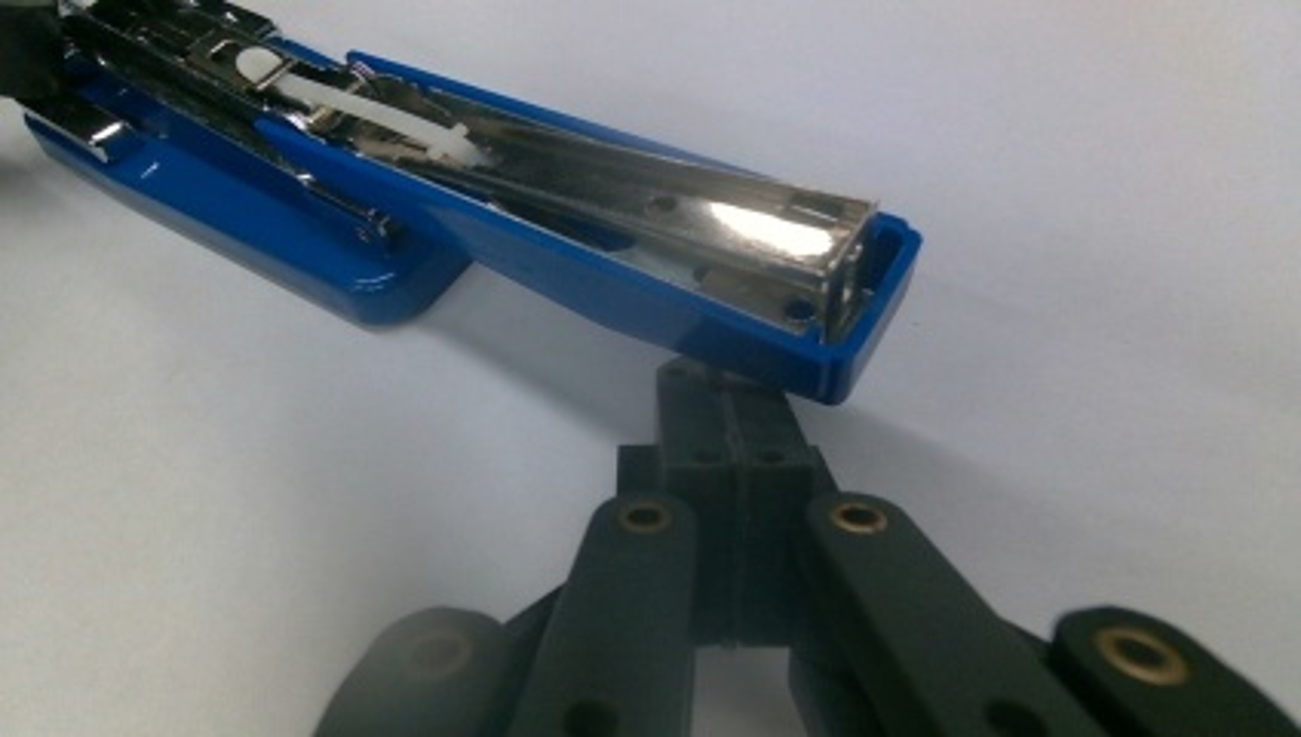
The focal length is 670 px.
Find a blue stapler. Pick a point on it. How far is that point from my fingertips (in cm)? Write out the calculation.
Where the fingertips would meet: pixel (702, 406), depth ~ 11.2 cm
Blue stapler: pixel (363, 176), depth ~ 11.2 cm
Forward = object depth - fingertip depth = 11.2 - 11.2 = 0.0 cm
Right of the fingertips ~ -5.7 cm
Down from the fingertips ~ -3.9 cm
Straight-line distance = sqrt(forward**2 + right**2 + down**2) = sqrt(0.0**2 + (-5.7)**2 + (-3.9)**2) = 6.9 cm
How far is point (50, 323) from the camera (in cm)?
14.0
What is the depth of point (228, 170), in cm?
14.2
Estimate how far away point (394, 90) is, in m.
0.120
